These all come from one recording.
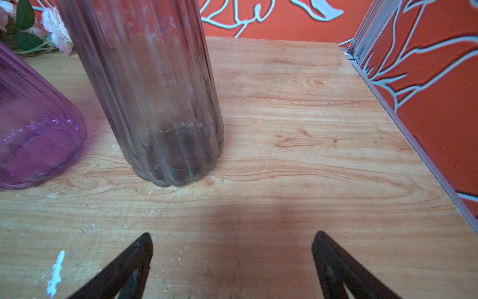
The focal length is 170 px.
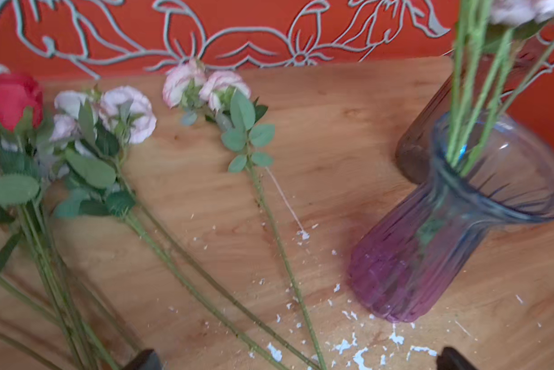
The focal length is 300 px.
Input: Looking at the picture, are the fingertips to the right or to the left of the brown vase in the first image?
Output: Right.
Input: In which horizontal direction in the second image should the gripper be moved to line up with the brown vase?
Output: Right.
